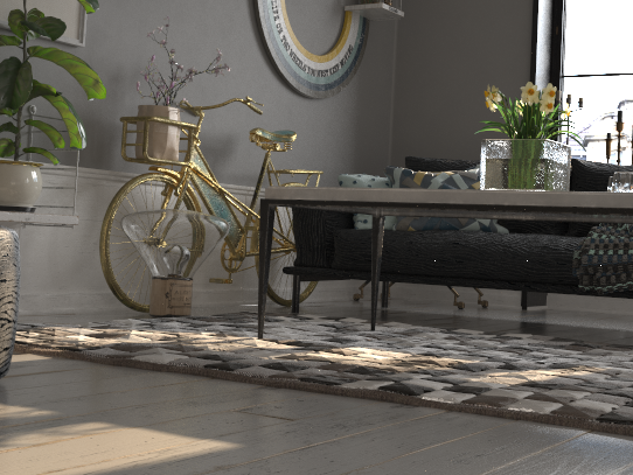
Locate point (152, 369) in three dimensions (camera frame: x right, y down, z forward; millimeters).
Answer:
(-406, 326, 2637)

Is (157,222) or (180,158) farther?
(180,158)

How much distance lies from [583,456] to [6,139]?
2.79 m

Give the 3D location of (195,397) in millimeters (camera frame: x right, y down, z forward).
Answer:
(-253, 336, 2234)

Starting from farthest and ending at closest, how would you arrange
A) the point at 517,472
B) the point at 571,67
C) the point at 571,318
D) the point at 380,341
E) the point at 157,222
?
the point at 571,67 → the point at 571,318 → the point at 157,222 → the point at 380,341 → the point at 517,472

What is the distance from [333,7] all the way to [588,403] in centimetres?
408

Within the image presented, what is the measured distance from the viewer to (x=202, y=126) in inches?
197

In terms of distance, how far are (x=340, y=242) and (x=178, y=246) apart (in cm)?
84

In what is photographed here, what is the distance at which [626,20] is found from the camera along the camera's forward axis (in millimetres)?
36729

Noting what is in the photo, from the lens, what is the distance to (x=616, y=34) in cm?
3696

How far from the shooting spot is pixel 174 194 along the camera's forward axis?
4.52 m

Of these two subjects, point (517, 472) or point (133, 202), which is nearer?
point (517, 472)

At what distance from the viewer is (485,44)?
6.12 metres

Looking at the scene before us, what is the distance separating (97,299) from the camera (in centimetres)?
447

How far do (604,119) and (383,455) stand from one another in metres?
37.2

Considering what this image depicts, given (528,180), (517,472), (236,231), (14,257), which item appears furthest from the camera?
(236,231)

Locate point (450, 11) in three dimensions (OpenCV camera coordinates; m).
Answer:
(0.82, -1.40, 6.26)

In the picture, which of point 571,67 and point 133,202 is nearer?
point 133,202

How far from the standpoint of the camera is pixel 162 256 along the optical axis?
4.13 meters

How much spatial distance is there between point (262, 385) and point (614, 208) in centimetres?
102

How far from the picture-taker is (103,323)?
370 cm

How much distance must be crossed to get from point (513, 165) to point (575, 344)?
32.3 inches

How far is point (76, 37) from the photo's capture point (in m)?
4.29
